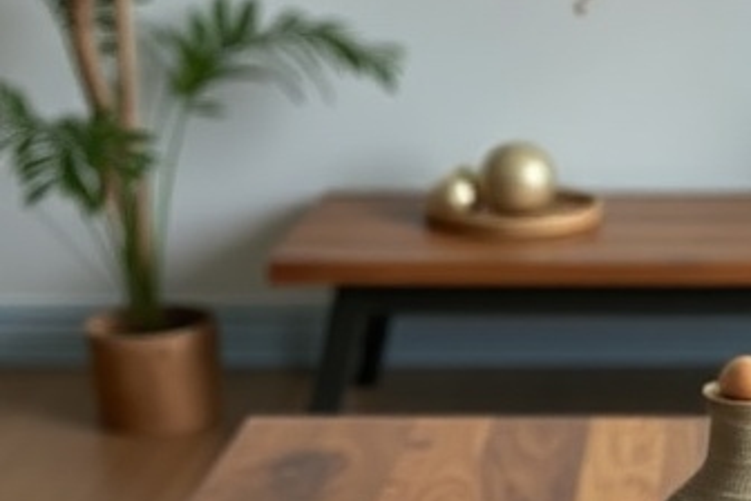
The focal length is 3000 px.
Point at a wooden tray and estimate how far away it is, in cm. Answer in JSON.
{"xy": [528, 224], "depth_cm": 309.5}
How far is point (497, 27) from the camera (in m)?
3.30
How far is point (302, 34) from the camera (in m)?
3.20
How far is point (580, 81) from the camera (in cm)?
332.5
